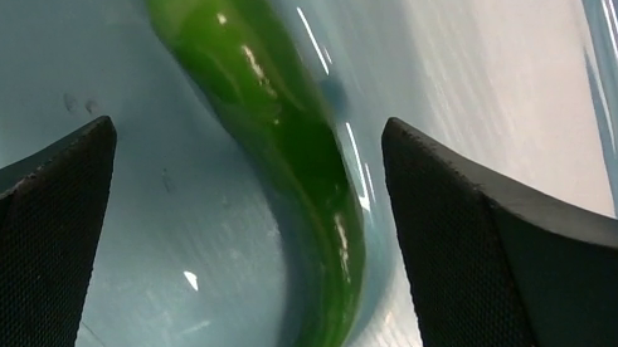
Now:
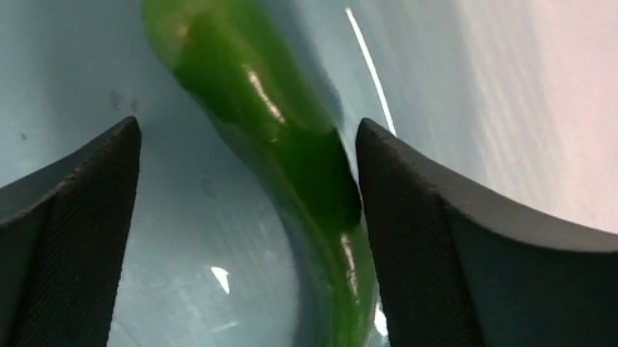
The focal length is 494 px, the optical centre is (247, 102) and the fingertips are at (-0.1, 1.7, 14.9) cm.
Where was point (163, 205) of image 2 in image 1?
[126, 206]
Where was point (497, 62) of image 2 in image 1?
[440, 44]
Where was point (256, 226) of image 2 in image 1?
[220, 225]
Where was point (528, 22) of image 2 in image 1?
[463, 2]
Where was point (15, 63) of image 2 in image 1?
out of view
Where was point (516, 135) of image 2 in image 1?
[463, 115]
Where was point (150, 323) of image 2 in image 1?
[119, 325]
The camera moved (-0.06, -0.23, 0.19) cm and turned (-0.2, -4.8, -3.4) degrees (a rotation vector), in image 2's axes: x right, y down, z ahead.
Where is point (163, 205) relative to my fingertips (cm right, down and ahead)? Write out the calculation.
Same point in image 1: (126, 206)
Lens distortion: small
With the camera's turn undone = (126, 206) rotated by (0.2, 4.8, 3.4) degrees = (163, 196)
Parallax in y = 196 - 205 = -9 px, too small to triangulate
Depth ≈ 15.6 cm
Right of the camera = (x - centre x) × depth / focal length = (163 - 247) × 15.6 / 494 = -2.7 cm
Down from the camera = (y - centre y) × depth / focal length = (205 - 102) × 15.6 / 494 = 3.3 cm
Offset = (right, down, depth) - fingertips = (-2.7, 3.3, 15.6) - (-0.1, 1.7, 14.9) = (-2.6, 1.6, 0.7) cm
Is that point where the fingertips would close? maybe
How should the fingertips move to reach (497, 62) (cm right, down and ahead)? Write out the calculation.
Same point in image 1: (440, 44)
Lens distortion: small
With the camera's turn undone = (440, 44) rotated by (0.2, 4.8, 3.4) degrees = (493, 53)
Parallax in y = 53 - 62 = -9 px, too small to triangulate
Depth ≈ 15.9 cm
Right of the camera = (x - centre x) × depth / focal length = (497 - 247) × 15.9 / 494 = 8.0 cm
Down from the camera = (y - centre y) × depth / focal length = (62 - 102) × 15.9 / 494 = -1.3 cm
Offset = (right, down, depth) - fingertips = (8.0, -1.3, 15.9) - (-0.1, 1.7, 14.9) = (8.1, -3.0, 1.0) cm
Is that point where the fingertips would close? no
